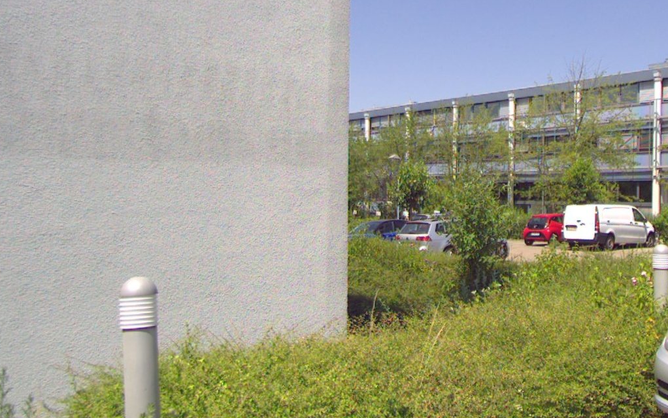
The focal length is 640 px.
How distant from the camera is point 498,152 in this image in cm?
4482

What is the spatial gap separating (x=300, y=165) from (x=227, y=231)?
1215 mm

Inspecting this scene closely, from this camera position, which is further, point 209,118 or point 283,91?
point 283,91

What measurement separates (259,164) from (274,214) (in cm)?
60

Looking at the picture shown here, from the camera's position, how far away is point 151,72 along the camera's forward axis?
704 centimetres

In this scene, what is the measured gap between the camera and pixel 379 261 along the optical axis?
17663 millimetres

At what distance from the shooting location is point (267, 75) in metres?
7.79

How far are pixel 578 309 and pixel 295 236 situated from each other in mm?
3499

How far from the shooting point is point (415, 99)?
5784cm

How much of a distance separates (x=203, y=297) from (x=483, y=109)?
140ft

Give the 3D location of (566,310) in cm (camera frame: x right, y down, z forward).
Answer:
(217, 91, 580)

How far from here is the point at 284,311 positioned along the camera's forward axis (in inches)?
314

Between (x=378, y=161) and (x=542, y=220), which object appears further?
(x=378, y=161)

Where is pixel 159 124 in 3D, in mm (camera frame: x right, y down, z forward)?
(-1825, -861, 7101)

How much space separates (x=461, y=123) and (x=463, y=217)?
41.4 metres

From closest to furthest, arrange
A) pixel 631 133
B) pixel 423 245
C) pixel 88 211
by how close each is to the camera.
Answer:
pixel 88 211 → pixel 423 245 → pixel 631 133

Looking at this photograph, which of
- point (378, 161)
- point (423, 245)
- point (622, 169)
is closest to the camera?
point (423, 245)

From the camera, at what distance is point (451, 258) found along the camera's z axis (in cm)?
1663

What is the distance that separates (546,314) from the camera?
224 inches

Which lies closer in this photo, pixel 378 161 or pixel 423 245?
pixel 423 245

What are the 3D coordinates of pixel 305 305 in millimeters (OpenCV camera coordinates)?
(-337, 1161, 8138)

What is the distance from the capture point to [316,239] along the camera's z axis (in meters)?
8.19

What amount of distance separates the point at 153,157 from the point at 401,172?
15598 mm
